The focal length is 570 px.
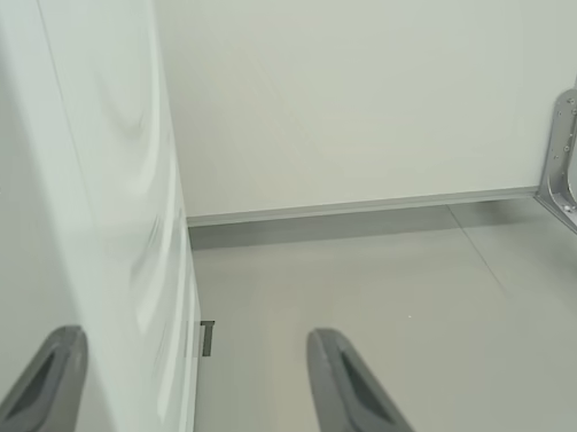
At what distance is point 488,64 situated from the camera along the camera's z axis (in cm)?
84.4

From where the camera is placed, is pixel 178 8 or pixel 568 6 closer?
pixel 178 8

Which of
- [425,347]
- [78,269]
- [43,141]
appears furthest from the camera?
[425,347]

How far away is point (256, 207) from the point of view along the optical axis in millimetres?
879

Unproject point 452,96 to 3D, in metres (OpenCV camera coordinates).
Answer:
(0.219, -0.161, 0.856)

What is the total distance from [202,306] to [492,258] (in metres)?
0.43

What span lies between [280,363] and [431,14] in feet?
1.60

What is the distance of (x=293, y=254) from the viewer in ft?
2.99

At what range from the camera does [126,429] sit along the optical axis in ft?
1.01

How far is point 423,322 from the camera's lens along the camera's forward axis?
76.0 centimetres

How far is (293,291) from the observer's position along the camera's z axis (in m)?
0.82

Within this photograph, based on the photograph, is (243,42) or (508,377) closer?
(508,377)

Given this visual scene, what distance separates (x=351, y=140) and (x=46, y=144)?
662 mm

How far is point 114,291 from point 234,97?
53.5 centimetres

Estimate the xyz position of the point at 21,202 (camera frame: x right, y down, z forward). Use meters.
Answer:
(-0.112, -0.007, 0.222)

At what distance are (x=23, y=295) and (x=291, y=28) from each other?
24.14 inches

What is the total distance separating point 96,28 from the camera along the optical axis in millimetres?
325

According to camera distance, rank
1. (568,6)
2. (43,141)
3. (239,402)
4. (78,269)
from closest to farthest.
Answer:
1. (43,141)
2. (78,269)
3. (239,402)
4. (568,6)

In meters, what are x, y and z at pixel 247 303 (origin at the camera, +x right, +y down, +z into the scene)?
(-0.059, 0.123, 0.800)

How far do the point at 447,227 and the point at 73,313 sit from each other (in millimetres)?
809

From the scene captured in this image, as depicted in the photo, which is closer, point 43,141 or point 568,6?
point 43,141

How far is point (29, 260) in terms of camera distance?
235 millimetres

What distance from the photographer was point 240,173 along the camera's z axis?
2.786 ft
